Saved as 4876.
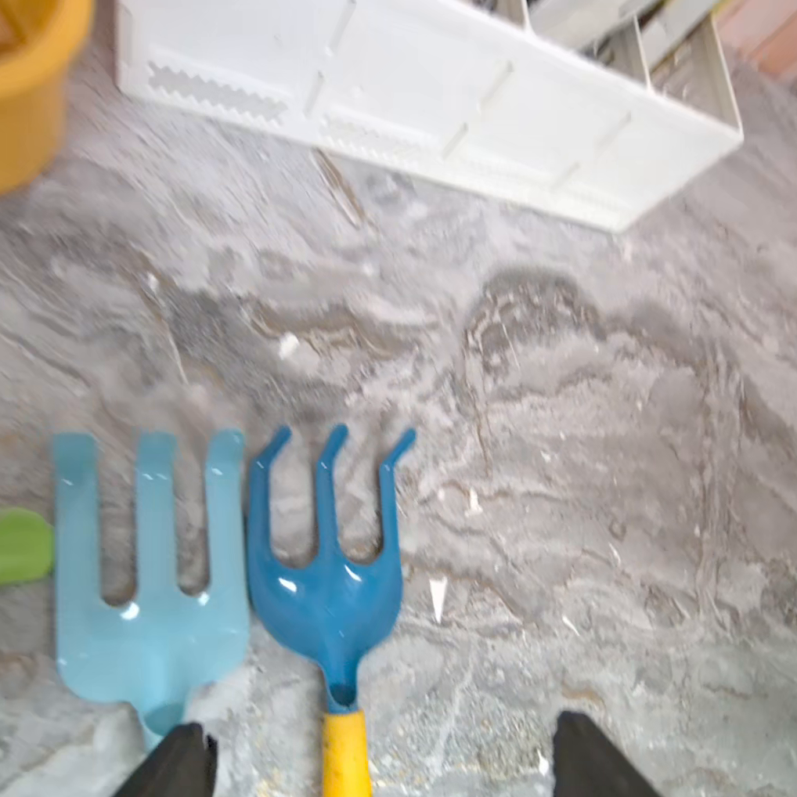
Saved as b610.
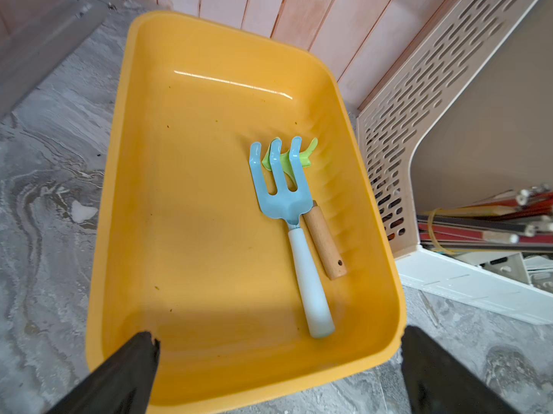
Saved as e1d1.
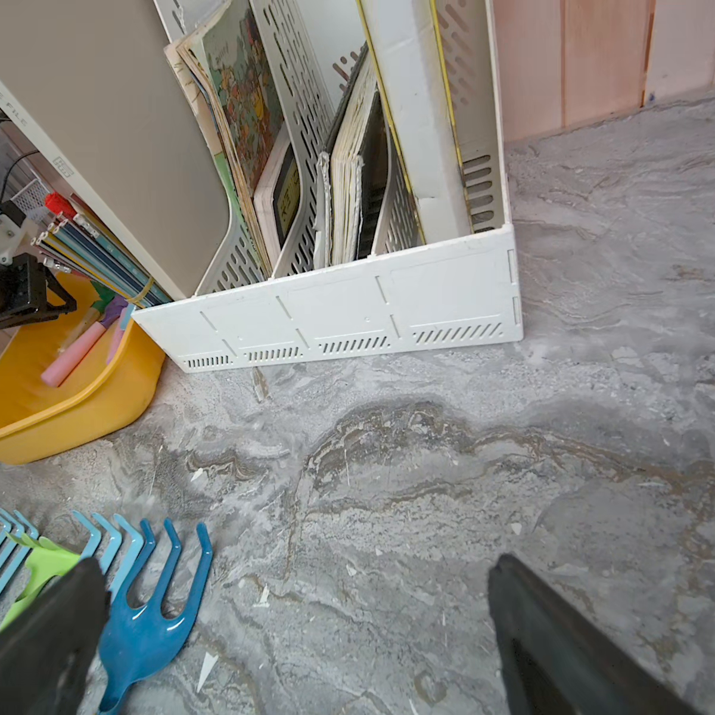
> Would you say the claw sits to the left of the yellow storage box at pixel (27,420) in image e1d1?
No
